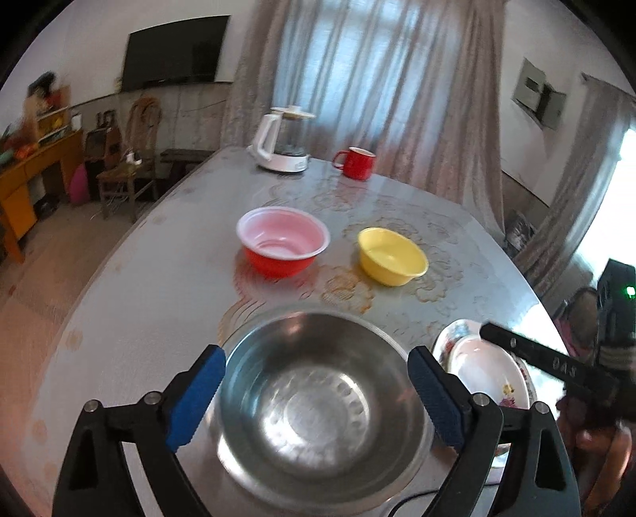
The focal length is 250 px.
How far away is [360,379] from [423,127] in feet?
6.155

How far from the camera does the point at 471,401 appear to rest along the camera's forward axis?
6.7 centimetres

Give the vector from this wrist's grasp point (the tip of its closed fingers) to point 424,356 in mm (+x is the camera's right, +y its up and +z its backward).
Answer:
(49, -1, 32)

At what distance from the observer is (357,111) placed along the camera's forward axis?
146.0cm

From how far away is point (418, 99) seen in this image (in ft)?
4.366

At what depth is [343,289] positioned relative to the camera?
1.068 feet

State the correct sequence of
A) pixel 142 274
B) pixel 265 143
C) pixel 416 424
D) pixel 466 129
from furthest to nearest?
pixel 466 129, pixel 265 143, pixel 142 274, pixel 416 424

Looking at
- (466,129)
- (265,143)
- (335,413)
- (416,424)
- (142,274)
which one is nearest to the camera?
(416,424)

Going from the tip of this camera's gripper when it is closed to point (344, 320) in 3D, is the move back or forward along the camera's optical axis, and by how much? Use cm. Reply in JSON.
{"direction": "forward", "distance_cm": 9.0}

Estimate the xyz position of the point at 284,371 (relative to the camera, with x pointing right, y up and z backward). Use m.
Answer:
(-0.030, -0.087, -0.216)

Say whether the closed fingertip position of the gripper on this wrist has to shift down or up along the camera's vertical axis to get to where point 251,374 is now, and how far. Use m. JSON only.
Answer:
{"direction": "down", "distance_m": 0.043}

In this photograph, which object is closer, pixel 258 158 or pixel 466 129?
pixel 258 158

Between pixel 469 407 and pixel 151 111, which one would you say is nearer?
pixel 469 407

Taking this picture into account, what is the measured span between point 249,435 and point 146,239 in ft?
1.016

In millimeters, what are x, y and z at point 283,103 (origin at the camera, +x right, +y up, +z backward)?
(-238, 1271, -1436)

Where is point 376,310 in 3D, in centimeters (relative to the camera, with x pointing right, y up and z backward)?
(8.0, -4.2, -31.2)

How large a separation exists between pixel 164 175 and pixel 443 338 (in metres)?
2.348

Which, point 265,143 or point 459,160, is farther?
point 459,160

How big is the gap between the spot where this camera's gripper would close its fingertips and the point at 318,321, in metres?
0.088

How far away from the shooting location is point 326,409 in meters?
0.202

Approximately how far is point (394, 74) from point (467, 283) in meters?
1.705

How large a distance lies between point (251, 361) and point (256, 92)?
188.9 centimetres

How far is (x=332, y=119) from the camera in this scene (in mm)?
1505

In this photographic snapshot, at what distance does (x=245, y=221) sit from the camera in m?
0.299

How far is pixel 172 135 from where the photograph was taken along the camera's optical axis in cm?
156.7

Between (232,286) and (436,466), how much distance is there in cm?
30.8

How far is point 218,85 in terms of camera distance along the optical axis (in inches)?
52.68
